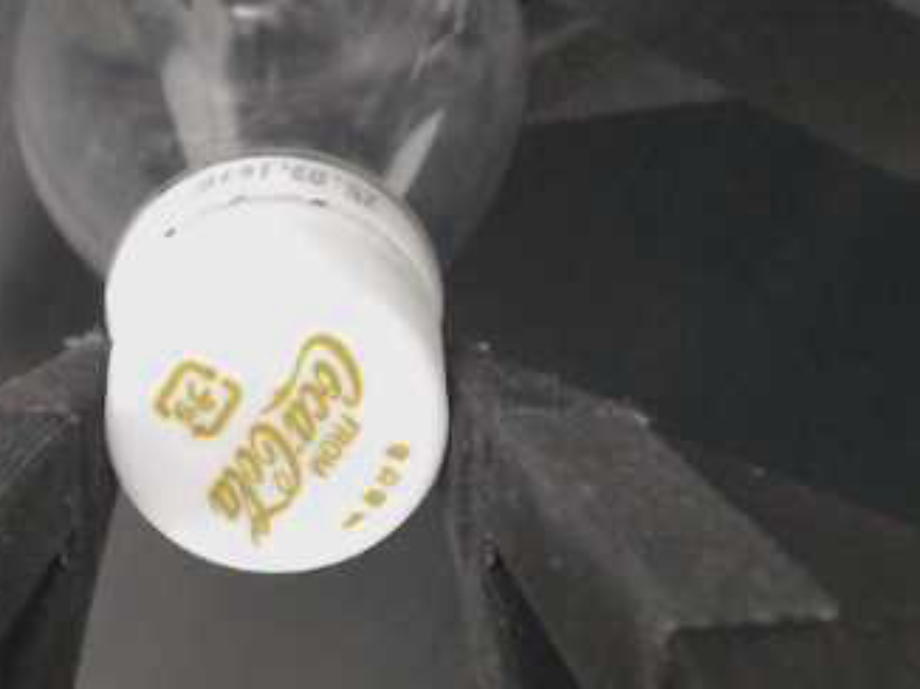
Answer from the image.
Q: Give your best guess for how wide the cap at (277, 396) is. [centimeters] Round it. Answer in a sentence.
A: The real-world width of the cap at (277, 396) is close to 3 cm.
